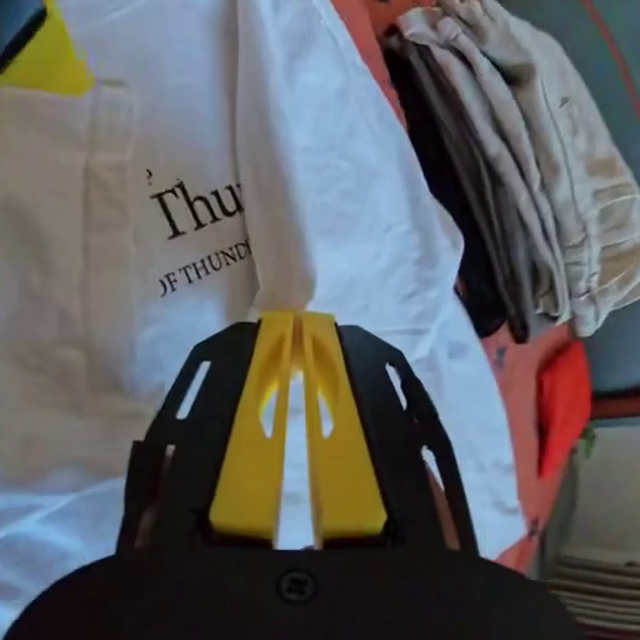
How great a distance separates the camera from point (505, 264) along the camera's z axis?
1.164 feet

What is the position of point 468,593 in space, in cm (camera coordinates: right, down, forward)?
(2.5, 4.4, 4.4)

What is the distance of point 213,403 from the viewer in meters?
0.08

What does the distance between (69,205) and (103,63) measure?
0.292 feet

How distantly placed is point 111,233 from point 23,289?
5.2 centimetres

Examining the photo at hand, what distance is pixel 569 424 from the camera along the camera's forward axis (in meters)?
0.59

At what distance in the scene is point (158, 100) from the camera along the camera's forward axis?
162 millimetres

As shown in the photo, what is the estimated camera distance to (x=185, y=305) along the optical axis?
17.5 centimetres

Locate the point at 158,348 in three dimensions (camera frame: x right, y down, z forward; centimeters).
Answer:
(-8.2, 1.5, 16.7)

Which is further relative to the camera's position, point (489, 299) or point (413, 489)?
point (489, 299)

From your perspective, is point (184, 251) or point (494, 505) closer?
point (184, 251)

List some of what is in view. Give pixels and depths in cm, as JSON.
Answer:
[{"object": "red cloth", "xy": [565, 400], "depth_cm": 57.4}]

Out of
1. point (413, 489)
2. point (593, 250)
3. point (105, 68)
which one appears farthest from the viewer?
point (593, 250)

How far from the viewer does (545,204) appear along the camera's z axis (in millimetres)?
303

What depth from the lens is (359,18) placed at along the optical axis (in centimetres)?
31.3

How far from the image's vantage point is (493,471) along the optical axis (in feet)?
1.21

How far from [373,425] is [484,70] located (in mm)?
360

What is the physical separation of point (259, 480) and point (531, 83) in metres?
0.38
